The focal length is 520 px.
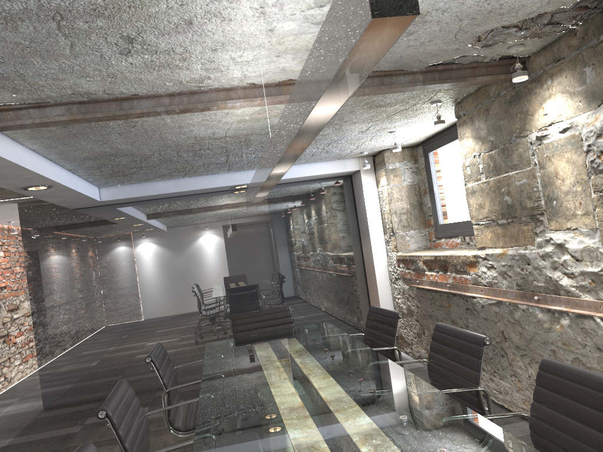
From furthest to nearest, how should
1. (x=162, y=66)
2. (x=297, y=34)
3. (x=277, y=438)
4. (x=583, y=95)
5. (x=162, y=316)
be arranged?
(x=162, y=316)
(x=583, y=95)
(x=162, y=66)
(x=297, y=34)
(x=277, y=438)

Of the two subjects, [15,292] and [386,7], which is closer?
[386,7]

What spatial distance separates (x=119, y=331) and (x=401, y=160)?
3.46m

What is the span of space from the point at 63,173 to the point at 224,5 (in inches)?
108

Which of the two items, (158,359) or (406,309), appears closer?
(158,359)

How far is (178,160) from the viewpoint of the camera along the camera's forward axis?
435cm

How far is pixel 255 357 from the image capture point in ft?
9.86

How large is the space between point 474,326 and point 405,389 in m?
2.01

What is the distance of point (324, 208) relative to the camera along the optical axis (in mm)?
5929

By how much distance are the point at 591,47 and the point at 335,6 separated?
1980mm

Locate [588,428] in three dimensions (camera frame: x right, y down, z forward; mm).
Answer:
(806, 568, 1466)

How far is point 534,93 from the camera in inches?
111

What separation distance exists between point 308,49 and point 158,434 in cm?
322

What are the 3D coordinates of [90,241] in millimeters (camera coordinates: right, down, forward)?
(-2231, 165, 5534)

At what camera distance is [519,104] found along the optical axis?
2961mm

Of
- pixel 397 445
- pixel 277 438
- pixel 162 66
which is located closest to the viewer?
pixel 397 445

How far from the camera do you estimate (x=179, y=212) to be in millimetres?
5698

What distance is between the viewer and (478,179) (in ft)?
11.5

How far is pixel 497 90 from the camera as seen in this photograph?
3156 millimetres

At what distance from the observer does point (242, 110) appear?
10.2 ft

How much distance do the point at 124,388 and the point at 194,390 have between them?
3197 millimetres

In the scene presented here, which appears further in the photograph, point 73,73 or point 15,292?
point 15,292

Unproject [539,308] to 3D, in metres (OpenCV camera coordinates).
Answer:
(1.38, 0.48, 3.04)
